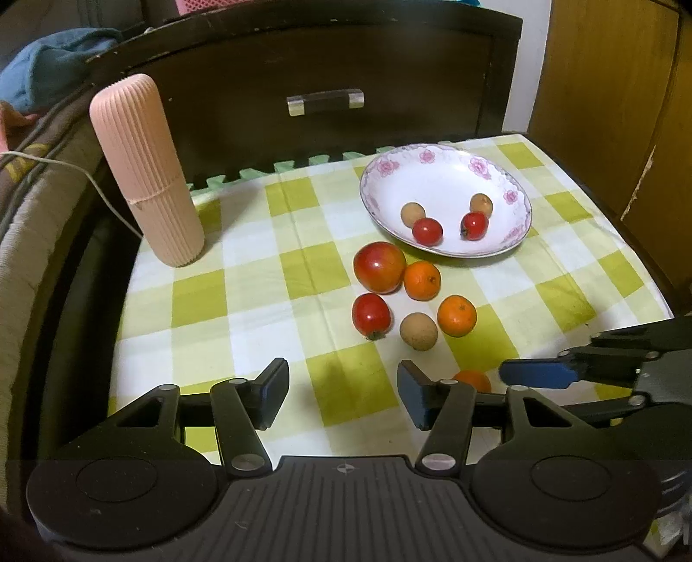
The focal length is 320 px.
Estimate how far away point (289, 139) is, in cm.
37.7
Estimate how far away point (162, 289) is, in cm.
28.4
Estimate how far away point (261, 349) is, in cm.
25.0
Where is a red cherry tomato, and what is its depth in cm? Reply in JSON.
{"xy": [474, 223], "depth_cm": 28.9}
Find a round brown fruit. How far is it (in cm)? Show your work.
Position in the image: (419, 330)
Edges: (403, 318), (435, 343)
Span in the image = √((435 − 403)² + (343 − 318)²) = 41 px
Real span ≈ 3.2 cm
Distance from the camera = focal length × real span ÷ span in the image = 320 × 3.2 ÷ 41 = 25.0 cm
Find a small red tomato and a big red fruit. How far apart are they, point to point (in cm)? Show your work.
Small red tomato: pixel (371, 317), depth ≈ 24.2 cm
Big red fruit: pixel (378, 262), depth ≈ 25.7 cm
Offset across the image ≈ 4.3 cm
Depth offset = 25.7 − 24.2 = 1.5 cm
Straight-line distance = √(offset across the image² + depth offset²) = √(4.3² + 1.5²) = 4.6 cm
